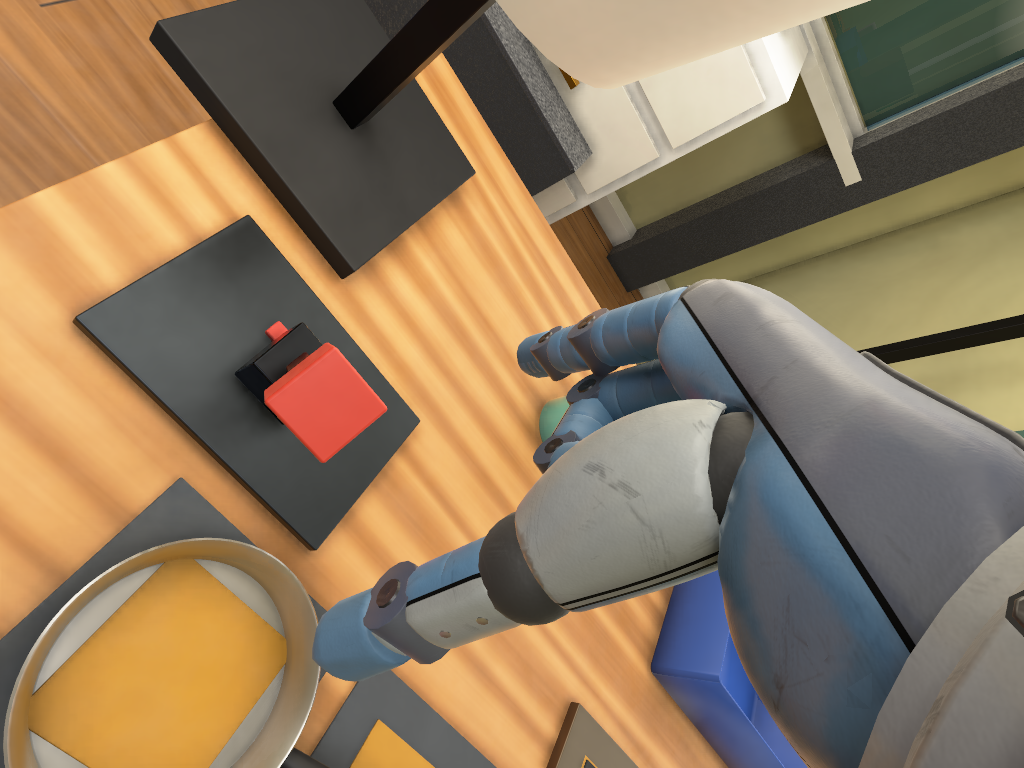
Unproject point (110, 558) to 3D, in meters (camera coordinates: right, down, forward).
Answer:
(-0.263, 0.114, 0.378)

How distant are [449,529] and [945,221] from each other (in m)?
2.105

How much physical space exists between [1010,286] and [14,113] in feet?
7.352

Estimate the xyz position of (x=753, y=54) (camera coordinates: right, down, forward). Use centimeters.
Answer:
(55.0, -75.0, 131.6)

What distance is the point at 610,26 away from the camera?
0.334m

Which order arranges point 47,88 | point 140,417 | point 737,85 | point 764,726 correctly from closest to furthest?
point 140,417
point 764,726
point 47,88
point 737,85

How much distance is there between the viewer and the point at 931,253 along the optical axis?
5.945 ft

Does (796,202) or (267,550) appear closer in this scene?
(267,550)

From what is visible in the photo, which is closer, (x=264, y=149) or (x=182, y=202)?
(x=182, y=202)

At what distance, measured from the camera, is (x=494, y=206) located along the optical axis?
2.441ft

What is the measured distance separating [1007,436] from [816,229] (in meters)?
2.422

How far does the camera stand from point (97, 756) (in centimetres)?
35.2

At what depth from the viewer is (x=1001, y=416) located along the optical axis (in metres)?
1.227

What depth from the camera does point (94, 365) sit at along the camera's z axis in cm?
39.7

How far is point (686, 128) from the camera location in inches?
57.61

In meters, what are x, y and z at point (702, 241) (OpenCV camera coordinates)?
(0.707, -0.529, 2.145)

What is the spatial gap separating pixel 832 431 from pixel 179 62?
0.573m

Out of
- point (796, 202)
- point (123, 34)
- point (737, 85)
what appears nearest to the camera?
point (123, 34)

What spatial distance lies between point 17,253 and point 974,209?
2.394 m

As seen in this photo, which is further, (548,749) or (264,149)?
(548,749)

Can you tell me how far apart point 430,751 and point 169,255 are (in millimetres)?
473

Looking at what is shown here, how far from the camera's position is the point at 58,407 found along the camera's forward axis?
0.378 m

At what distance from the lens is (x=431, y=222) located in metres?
0.657
